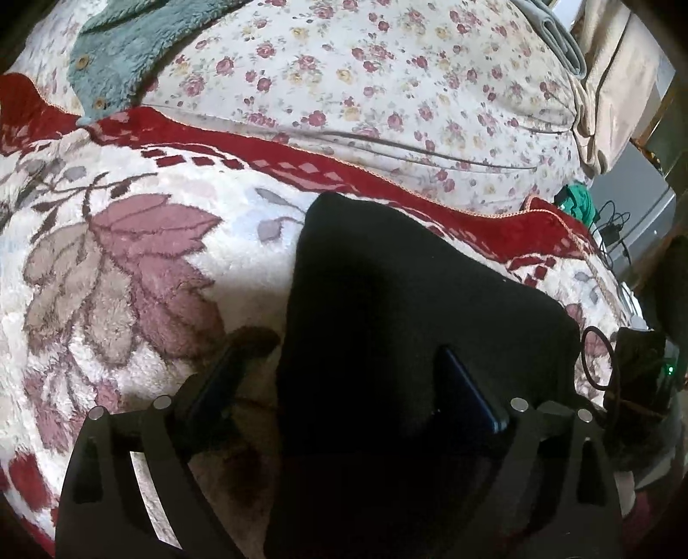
Compute the depth of the spot at x=167, y=218 in camera coordinates. Use centimeters.
14.2 cm
Which of the two, the spot at x=293, y=64 or the spot at x=225, y=386, is further from the camera?
the spot at x=293, y=64
Which one is farther, camera-wise: the spot at x=554, y=292 or the spot at x=472, y=191?
the spot at x=472, y=191
Estimate the distance between the camera and the spot at x=499, y=141. Use centimeters.
39.4 cm
Please give distance of the spot at x=266, y=314 from the spot at x=225, y=386. Use centimeters.
5.2 cm
